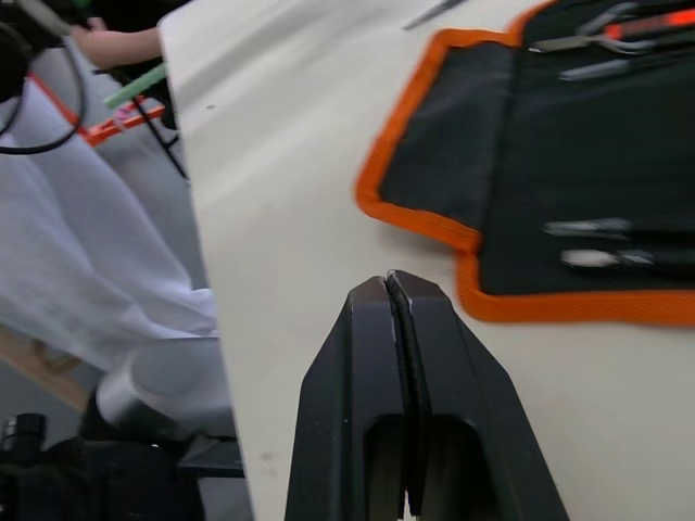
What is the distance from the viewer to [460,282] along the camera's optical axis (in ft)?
0.516

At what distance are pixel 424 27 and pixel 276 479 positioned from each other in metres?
0.307

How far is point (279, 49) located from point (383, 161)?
26.8cm

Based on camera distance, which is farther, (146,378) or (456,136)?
(146,378)

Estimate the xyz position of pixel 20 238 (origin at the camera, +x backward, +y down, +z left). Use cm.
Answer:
(-74.7, -3.7, 58.0)

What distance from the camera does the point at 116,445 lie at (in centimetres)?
32.7

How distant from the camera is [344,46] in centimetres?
34.7

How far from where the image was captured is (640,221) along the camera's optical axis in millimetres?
140

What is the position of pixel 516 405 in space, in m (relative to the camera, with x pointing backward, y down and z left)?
(-0.061, 0.021, -0.024)

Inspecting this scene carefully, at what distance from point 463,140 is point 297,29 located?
28.8 centimetres

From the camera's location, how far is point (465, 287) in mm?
155

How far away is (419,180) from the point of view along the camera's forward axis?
18.5cm

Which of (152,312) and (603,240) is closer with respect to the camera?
(603,240)

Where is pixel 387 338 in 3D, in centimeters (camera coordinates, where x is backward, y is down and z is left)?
(-6.7, 1.3, -0.6)

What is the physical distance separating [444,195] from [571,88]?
0.287 feet

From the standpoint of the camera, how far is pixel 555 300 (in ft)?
0.448

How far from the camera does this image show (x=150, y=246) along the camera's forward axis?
0.979 meters

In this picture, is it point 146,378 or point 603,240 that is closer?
point 603,240

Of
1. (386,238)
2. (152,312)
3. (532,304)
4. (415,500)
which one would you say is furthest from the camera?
(152,312)

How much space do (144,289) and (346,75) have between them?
838 mm

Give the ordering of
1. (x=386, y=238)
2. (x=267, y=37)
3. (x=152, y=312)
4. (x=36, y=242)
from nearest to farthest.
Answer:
1. (x=386, y=238)
2. (x=267, y=37)
3. (x=36, y=242)
4. (x=152, y=312)

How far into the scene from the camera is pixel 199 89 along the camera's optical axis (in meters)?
0.414

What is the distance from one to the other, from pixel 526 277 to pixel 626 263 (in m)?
0.031
